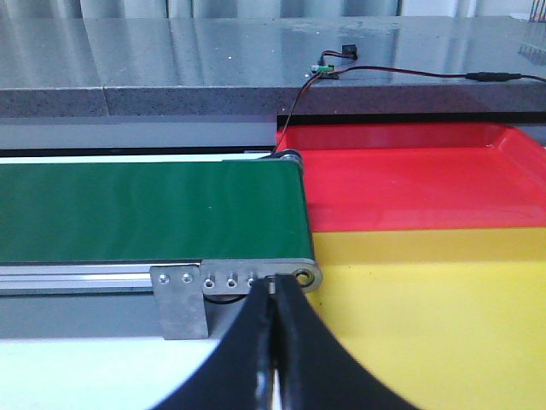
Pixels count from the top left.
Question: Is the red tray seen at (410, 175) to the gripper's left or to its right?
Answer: right

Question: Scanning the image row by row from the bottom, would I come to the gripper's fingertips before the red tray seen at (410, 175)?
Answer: yes

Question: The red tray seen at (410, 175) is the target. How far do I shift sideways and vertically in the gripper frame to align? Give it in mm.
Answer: 169 mm to the right, 90 mm down

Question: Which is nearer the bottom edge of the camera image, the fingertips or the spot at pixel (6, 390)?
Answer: the spot at pixel (6, 390)

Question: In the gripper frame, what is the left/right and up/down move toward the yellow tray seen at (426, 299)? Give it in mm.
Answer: 122 mm to the right, 127 mm down

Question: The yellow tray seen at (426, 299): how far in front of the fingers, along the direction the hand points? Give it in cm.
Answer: approx. 19.3 cm

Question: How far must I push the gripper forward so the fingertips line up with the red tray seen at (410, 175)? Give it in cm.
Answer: approx. 40.3 cm

